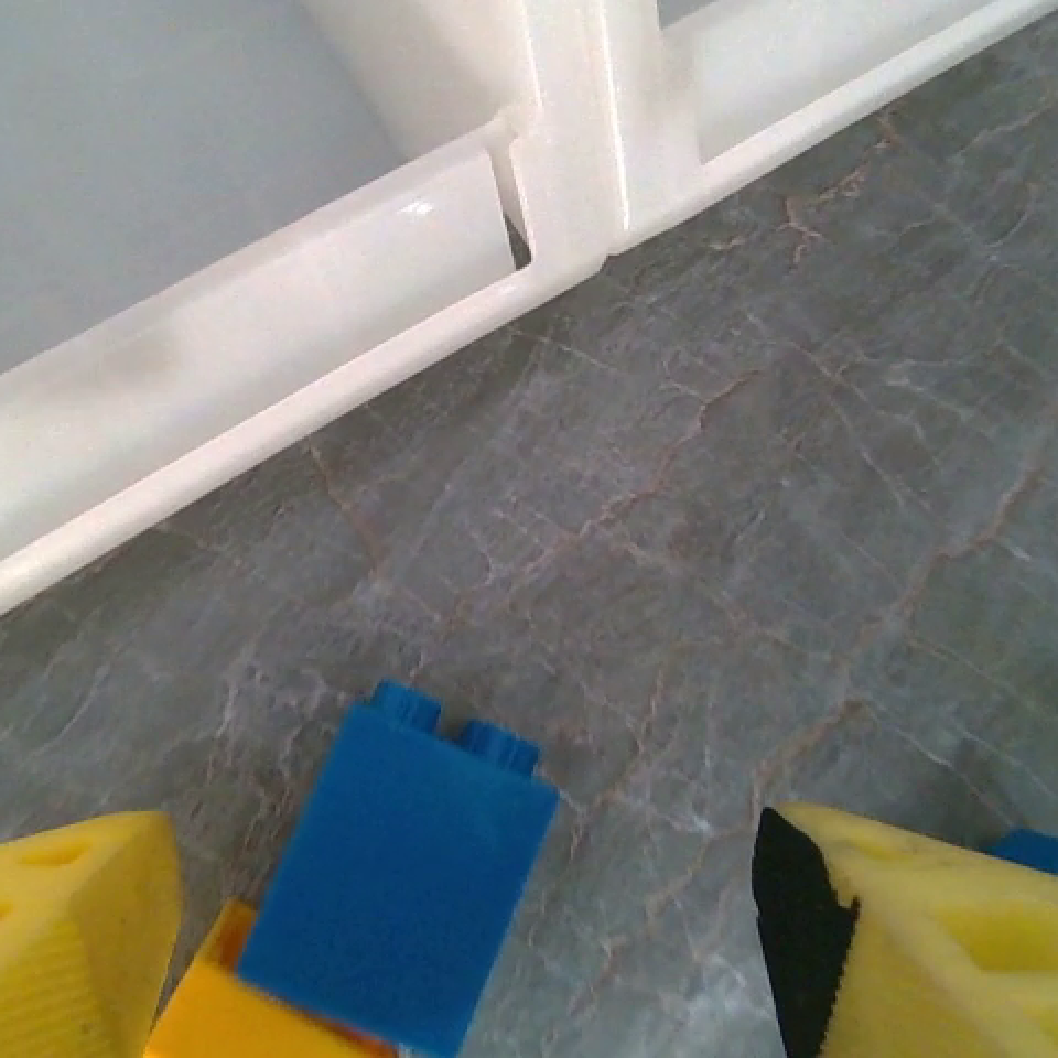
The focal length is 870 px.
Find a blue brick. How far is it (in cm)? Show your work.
Location: (389, 893)
Edges: (297, 825), (513, 913)
Size in the image = sqrt((513 - 297)^2 + (913 - 825)^2) = 233 px
True size ≈ 3.2 cm
Depth = focal length * true size / size in the image = 870 * 3.2 / 233 = 11.9 cm
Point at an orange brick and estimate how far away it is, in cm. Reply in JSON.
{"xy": [228, 1010], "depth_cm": 11.1}
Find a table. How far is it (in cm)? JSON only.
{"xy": [812, 508], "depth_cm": 16.4}
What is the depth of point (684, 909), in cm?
15.0
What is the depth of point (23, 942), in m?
0.065
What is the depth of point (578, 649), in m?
0.155
